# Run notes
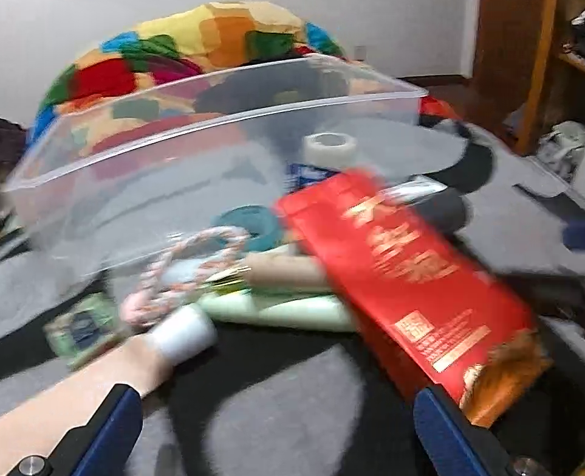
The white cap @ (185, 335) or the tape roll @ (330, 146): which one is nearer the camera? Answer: the white cap
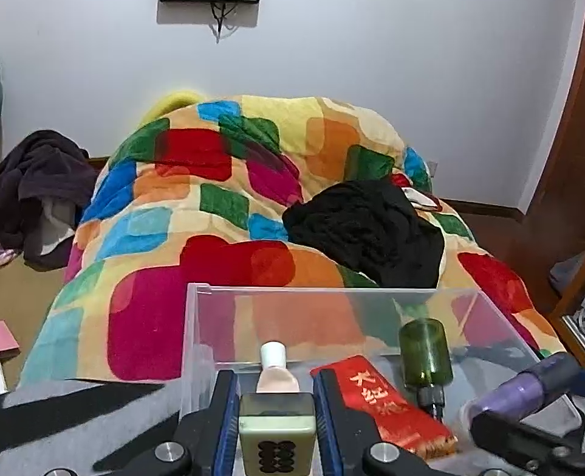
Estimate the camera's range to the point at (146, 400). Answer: 9.4 in
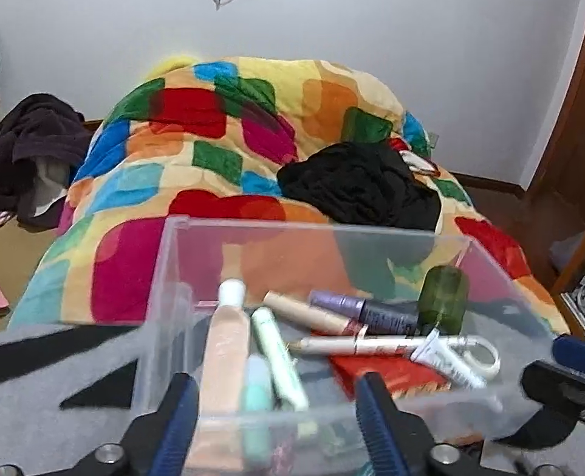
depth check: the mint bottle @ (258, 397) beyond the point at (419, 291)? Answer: no
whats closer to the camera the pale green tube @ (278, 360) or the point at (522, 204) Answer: the pale green tube @ (278, 360)
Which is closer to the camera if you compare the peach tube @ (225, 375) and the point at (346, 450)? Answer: the point at (346, 450)
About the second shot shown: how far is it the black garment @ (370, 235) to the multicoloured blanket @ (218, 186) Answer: 11.8 in
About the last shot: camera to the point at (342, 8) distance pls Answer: 56.3 in
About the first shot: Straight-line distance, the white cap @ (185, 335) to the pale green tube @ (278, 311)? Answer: 1.6 in
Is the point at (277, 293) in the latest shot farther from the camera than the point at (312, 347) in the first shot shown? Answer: yes
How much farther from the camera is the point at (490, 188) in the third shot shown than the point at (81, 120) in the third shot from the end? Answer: 76.7 in
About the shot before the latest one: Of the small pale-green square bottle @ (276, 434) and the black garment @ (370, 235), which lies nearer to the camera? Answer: the small pale-green square bottle
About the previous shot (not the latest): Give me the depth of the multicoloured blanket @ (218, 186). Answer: 27.8 in
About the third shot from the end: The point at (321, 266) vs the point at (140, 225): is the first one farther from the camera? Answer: no
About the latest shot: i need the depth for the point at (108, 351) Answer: 8.8 in
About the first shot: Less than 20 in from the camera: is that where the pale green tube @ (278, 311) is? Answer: yes
